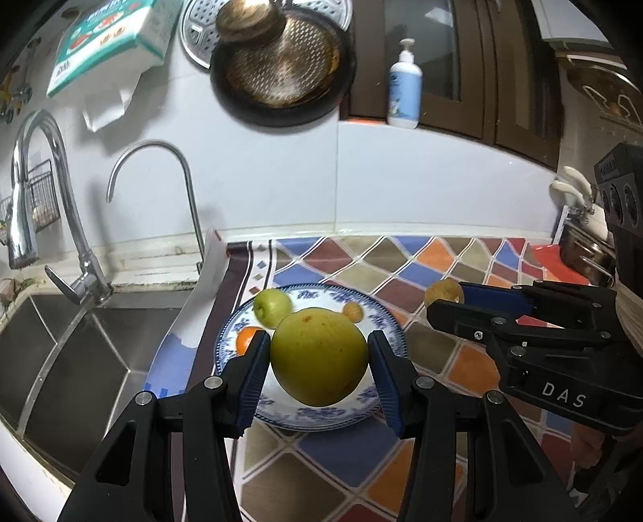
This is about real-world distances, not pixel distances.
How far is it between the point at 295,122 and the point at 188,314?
0.33m

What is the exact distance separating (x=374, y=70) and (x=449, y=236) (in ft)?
1.23

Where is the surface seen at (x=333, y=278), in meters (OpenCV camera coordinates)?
(0.024, 0.010, 0.405)

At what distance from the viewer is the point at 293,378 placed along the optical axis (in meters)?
0.10

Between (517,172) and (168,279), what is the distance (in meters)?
0.81

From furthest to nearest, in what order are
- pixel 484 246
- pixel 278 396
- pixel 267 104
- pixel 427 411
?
pixel 484 246, pixel 267 104, pixel 278 396, pixel 427 411

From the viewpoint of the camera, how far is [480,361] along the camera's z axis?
0.810 ft

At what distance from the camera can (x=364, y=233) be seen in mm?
458

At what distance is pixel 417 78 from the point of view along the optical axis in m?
0.32

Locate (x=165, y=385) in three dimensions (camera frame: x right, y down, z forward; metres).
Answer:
(-0.181, 0.133, 0.230)

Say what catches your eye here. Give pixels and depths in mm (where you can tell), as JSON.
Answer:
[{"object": "blue-and-white plate", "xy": [385, 329]}, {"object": "white tiled wall", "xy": [402, 188], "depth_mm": 429}, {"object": "white paper sheet", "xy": [196, 304], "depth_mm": 310}, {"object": "large yellow-green fruit", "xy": [320, 354], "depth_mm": 99}, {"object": "steel sink", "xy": [59, 353]}]

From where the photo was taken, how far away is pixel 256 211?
42.4 centimetres

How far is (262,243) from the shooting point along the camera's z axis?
0.42 metres

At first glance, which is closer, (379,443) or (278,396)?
(379,443)

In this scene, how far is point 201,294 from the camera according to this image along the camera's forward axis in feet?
1.05

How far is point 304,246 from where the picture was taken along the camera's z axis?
1.424ft

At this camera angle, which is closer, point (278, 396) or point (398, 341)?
point (278, 396)

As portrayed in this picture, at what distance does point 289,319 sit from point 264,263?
1.115ft
